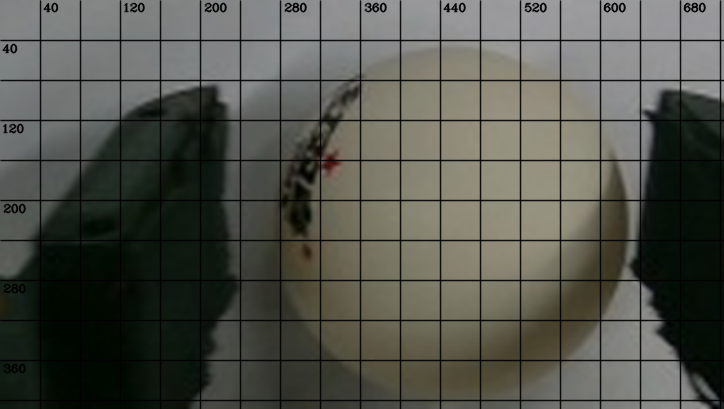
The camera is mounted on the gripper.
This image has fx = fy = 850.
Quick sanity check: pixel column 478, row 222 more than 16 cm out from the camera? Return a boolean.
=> false
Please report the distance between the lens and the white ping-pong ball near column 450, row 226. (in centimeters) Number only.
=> 8.7
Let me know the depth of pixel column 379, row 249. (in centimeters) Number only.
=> 8.8
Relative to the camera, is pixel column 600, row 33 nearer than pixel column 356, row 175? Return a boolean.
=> false
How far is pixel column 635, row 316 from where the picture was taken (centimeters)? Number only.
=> 12.1
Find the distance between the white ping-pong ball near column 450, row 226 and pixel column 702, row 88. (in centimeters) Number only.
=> 6.0
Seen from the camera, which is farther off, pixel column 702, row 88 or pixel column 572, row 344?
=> pixel column 702, row 88
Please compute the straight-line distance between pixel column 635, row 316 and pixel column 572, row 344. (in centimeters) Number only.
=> 4.0
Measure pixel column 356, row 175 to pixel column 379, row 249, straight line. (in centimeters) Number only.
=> 1.1
